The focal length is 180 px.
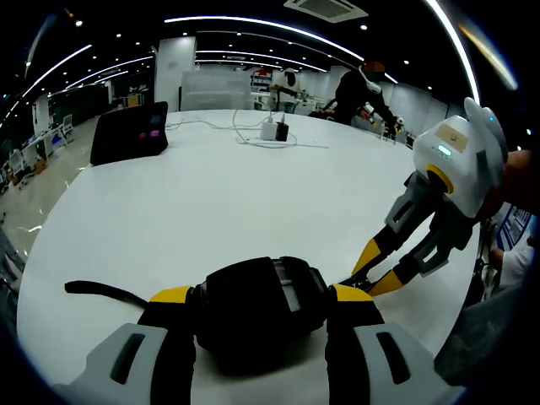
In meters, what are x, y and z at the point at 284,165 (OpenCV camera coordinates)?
(0.043, -0.087, 0.383)

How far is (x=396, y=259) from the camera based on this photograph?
202mm

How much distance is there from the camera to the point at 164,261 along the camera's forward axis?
6.37 inches

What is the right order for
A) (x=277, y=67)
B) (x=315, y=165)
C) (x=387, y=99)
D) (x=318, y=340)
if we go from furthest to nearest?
(x=277, y=67)
(x=387, y=99)
(x=315, y=165)
(x=318, y=340)

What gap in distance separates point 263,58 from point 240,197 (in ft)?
21.314

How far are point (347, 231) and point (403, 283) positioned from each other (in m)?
0.127

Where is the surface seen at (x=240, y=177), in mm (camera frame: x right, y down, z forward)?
(-44, -50, 317)

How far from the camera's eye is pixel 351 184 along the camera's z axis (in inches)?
14.32

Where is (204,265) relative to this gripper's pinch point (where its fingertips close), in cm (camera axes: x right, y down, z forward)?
(-6.6, 0.4, 5.4)

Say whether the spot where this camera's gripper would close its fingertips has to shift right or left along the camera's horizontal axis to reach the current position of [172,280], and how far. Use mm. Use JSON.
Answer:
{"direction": "left", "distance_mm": 95}

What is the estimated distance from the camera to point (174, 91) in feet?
10.163

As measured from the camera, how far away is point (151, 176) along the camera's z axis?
11.18 inches

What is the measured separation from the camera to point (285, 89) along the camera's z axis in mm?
2378

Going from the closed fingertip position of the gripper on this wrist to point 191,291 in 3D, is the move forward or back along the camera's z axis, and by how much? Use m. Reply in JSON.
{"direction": "back", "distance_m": 0.023}

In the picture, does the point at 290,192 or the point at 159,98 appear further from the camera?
the point at 159,98

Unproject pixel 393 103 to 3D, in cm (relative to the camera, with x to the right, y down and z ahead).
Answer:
(376.7, -299.3, 356.3)

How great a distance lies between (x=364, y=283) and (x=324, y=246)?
0.071 m

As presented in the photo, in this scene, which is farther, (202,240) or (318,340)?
(202,240)

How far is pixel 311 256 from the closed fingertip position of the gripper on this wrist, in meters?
0.098

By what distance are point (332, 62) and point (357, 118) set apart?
555.7 centimetres

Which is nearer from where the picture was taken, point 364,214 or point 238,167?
point 364,214

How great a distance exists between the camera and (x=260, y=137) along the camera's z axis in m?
0.502

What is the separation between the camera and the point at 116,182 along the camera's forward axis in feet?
0.839

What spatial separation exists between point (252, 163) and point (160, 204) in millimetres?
208

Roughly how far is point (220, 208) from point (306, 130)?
0.625 m

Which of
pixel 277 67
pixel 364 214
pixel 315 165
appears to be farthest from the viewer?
pixel 277 67

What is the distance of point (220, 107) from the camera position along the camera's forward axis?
37.20 inches
